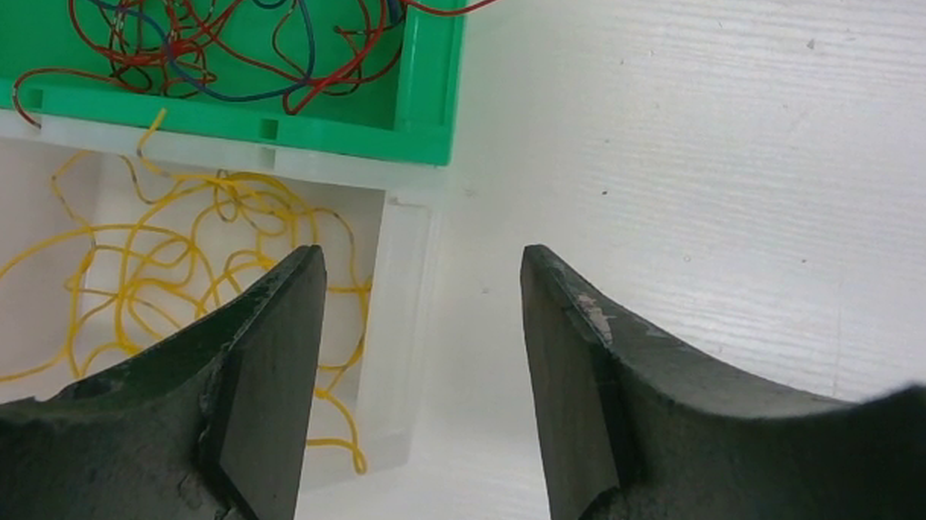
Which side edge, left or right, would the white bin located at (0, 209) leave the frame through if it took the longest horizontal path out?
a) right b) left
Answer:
a) right
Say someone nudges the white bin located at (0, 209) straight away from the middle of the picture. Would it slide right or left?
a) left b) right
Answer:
a) left
